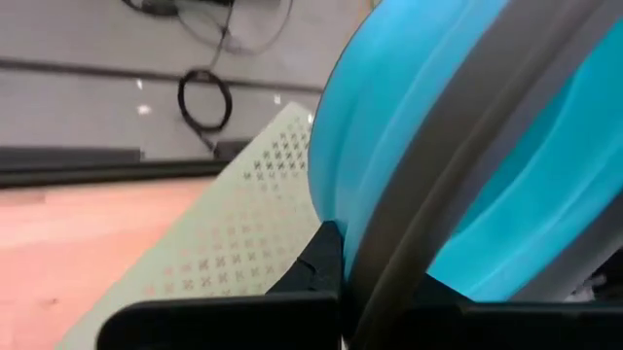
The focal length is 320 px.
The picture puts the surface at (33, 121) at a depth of 123 centimeters.
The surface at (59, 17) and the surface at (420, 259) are 218 centimeters apart.
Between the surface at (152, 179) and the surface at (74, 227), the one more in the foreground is the surface at (74, 227).
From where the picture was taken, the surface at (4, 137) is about 115 centimeters away.
